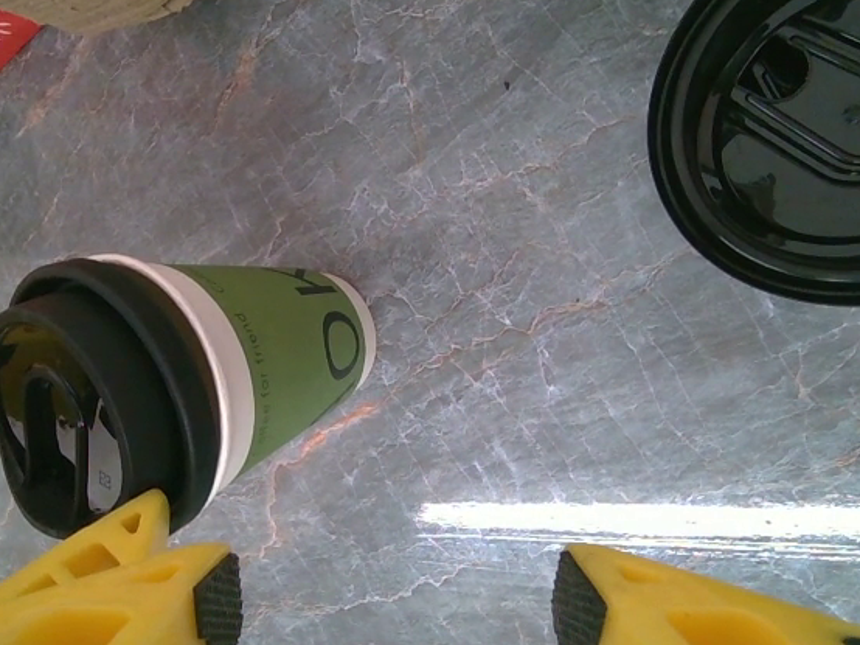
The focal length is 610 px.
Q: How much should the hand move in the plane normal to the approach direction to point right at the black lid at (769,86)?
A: Right 9.4 centimeters, up 6.4 centimeters.
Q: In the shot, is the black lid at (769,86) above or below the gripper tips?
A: Above.
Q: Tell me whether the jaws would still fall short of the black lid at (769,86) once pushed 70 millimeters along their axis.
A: Yes.
